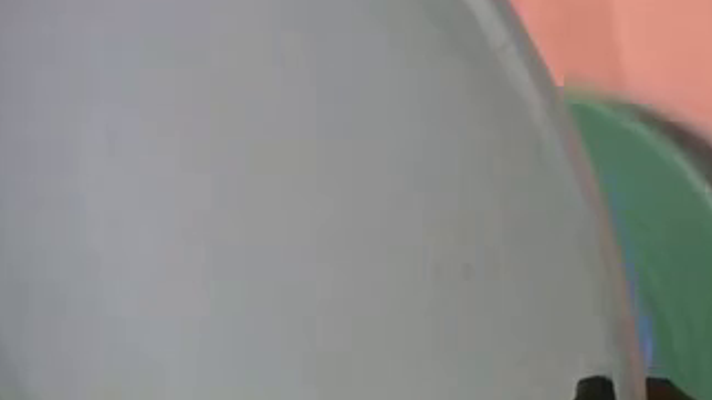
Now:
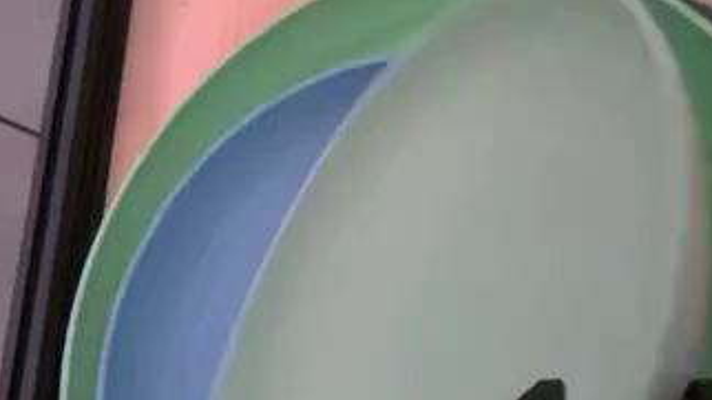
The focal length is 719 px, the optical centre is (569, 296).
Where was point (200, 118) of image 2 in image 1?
hidden
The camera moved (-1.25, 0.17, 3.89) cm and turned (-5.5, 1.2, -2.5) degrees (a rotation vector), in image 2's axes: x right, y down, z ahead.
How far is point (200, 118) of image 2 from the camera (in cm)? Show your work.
Match in image 1: hidden, so can't triangulate
Depth by eye ≈ 24.8 cm
